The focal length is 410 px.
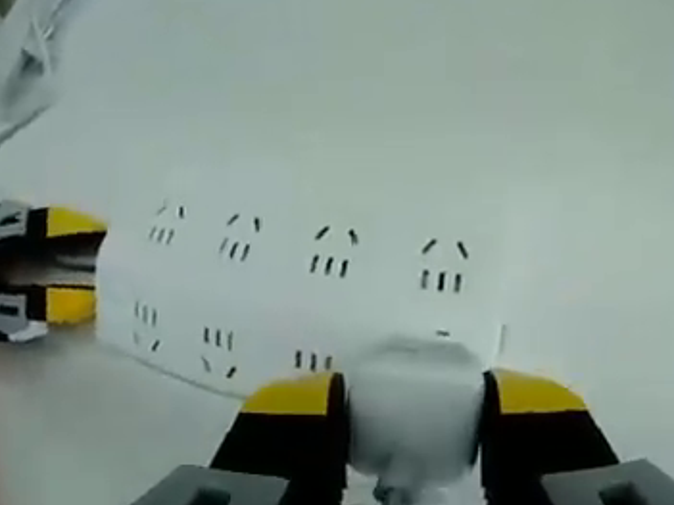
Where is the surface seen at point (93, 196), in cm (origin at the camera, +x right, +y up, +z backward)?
(-18.3, 3.4, -26.2)

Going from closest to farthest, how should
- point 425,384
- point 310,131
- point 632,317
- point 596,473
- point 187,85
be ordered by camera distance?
point 596,473
point 425,384
point 632,317
point 310,131
point 187,85

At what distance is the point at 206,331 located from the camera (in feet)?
0.703

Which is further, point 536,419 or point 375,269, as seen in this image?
point 375,269

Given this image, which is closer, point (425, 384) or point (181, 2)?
point (425, 384)

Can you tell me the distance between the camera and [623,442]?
0.150 meters

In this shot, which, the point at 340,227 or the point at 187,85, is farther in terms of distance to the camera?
the point at 187,85

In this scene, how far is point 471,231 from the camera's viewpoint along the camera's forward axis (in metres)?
0.190

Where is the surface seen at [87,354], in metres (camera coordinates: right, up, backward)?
(-0.176, -0.075, -0.239)

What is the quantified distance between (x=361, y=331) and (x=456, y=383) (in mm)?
97

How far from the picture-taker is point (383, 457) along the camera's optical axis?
0.321 feet

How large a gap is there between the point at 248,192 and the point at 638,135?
0.224 meters

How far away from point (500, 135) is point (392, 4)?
11.8 cm

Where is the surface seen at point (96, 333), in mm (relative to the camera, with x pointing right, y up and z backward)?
(-164, -58, -239)

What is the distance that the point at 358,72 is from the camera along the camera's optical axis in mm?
223

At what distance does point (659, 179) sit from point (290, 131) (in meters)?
0.211

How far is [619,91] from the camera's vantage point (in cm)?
17.9

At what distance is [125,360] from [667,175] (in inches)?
13.32

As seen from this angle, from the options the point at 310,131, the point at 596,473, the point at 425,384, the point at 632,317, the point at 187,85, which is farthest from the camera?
the point at 187,85

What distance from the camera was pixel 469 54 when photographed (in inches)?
8.15

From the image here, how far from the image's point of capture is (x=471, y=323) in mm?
182

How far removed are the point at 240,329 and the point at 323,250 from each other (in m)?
0.061

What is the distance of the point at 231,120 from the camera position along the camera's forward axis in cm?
23.9
